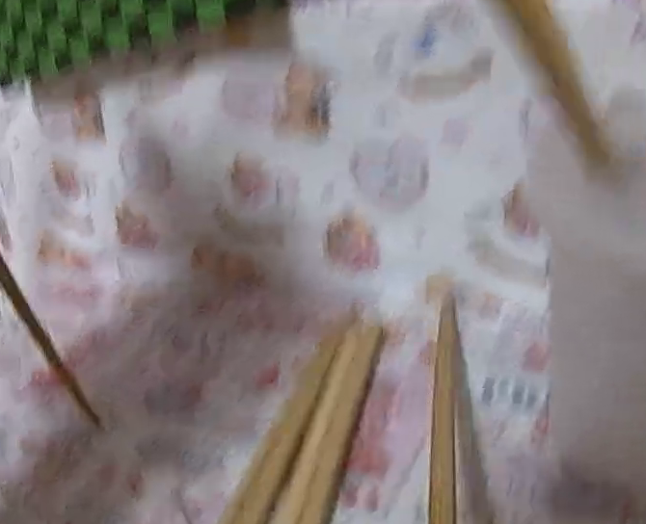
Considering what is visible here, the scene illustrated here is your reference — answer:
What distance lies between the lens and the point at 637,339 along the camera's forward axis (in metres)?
0.13

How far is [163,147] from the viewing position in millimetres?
296

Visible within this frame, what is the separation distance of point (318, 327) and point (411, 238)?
0.193 ft

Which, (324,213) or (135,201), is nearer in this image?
(324,213)

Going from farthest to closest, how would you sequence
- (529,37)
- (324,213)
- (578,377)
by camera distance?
(324,213) > (578,377) > (529,37)

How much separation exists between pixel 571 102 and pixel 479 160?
0.12 m

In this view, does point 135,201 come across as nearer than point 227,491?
No

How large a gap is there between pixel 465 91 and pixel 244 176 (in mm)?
115

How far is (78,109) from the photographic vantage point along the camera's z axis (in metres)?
0.31

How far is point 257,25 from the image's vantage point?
0.24 metres

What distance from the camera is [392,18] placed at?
0.22m

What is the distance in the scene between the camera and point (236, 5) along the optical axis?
22.0 cm

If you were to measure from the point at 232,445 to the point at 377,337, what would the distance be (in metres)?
0.08

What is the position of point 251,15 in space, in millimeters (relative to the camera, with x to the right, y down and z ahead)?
(-32, -99, 222)

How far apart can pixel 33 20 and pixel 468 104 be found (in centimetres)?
21.7

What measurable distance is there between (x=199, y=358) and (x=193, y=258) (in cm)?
7.7

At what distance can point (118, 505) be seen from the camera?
0.651 feet

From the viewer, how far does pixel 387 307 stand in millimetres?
280

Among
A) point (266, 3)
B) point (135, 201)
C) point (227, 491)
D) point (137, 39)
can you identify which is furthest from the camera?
point (135, 201)

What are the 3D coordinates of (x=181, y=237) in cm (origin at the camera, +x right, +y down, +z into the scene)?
(-7.9, -1.6, 32.5)

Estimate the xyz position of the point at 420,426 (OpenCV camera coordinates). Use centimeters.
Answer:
(3.5, 5.9, 20.5)

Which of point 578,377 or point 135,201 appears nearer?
point 578,377

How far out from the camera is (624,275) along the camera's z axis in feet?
0.40
